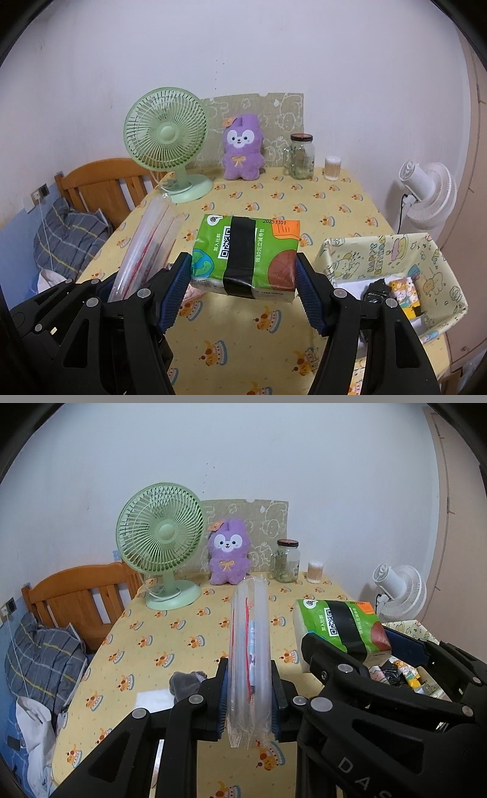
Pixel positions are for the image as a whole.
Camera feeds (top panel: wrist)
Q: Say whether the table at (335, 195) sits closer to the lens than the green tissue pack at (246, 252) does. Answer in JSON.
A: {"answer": false}
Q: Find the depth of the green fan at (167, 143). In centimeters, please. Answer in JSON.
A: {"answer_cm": 39.0}
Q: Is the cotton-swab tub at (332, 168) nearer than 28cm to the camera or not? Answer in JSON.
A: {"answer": false}
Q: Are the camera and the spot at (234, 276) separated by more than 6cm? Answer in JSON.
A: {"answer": true}
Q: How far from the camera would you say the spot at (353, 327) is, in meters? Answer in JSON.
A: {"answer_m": 0.050}
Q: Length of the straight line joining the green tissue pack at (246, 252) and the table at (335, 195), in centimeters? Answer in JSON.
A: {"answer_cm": 45.2}
